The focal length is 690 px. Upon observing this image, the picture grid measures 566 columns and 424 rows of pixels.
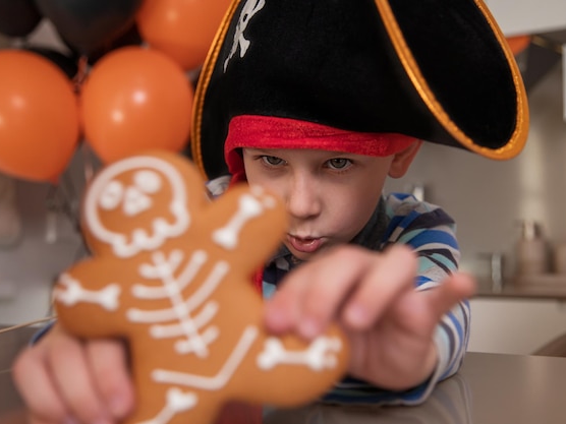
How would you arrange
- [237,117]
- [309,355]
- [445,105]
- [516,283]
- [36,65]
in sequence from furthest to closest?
[516,283] → [36,65] → [237,117] → [445,105] → [309,355]

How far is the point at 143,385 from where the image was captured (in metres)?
0.30

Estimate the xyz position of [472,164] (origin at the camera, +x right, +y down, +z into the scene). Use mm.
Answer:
(639, -161, 2334)

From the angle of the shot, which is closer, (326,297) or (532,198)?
(326,297)

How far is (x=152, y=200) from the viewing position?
30cm

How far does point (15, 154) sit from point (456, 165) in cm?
145

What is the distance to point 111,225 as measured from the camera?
0.30m

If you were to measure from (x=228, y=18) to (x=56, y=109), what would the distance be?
1.00m

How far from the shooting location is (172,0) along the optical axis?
1.62 metres

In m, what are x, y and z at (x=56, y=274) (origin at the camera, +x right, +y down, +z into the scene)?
(-0.79, 0.22, 2.41)

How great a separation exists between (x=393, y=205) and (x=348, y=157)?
8.7 inches

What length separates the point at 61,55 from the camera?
1.80 metres

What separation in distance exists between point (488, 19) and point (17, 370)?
1.40 ft

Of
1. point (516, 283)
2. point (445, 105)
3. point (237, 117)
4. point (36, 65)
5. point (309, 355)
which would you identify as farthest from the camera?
point (516, 283)

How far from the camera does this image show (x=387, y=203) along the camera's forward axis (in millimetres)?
837

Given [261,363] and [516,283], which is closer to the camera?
[261,363]

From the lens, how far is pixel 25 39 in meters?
1.87

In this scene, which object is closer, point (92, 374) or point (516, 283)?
point (92, 374)

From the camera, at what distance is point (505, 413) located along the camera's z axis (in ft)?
1.31

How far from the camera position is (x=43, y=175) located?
5.31 feet

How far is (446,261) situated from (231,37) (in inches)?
11.7

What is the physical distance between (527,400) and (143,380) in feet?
0.85

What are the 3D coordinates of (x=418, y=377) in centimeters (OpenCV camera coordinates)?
(8, 10, 40)
